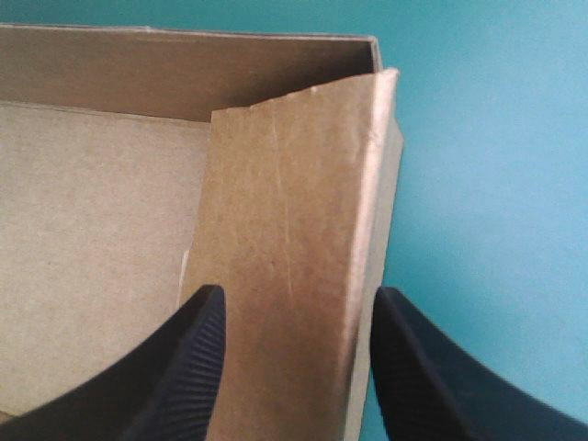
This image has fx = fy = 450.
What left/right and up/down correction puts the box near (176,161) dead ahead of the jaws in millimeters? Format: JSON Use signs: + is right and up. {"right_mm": -62, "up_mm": 8}
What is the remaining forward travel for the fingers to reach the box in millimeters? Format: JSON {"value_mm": 126}
